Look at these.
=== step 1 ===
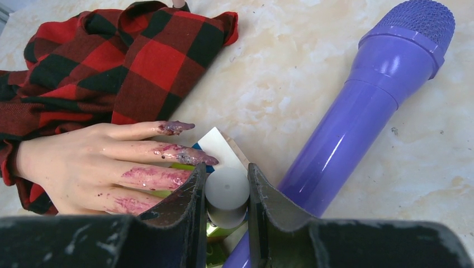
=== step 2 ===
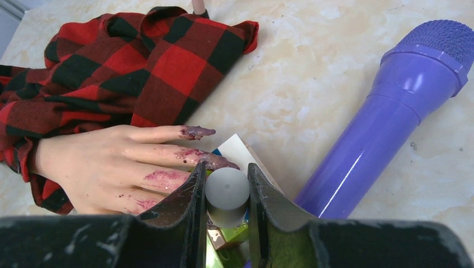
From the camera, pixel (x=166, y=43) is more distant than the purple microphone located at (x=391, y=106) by 3.5 inches.
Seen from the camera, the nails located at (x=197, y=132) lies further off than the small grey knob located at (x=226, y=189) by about 2.7 inches.
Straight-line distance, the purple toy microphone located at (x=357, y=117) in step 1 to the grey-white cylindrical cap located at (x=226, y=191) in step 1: 3.5 inches.
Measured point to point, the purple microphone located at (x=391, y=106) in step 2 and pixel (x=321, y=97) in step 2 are 2.6 inches apart.
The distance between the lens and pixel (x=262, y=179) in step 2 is 4.5 inches.
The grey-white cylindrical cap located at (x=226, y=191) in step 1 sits 4.6 inches from the camera.
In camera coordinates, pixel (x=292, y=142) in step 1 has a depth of 7.5 inches.
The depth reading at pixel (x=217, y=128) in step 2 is 9.4 inches.
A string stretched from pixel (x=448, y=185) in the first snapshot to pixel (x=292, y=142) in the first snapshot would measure 3.9 inches.
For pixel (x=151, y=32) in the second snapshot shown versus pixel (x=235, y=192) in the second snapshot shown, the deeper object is pixel (x=151, y=32) in the second snapshot shown.
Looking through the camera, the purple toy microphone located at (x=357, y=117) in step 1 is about 5.6 inches away.
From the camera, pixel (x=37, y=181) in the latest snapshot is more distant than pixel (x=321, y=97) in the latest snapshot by 2.9 inches.
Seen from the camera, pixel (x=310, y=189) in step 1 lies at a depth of 5.6 inches.
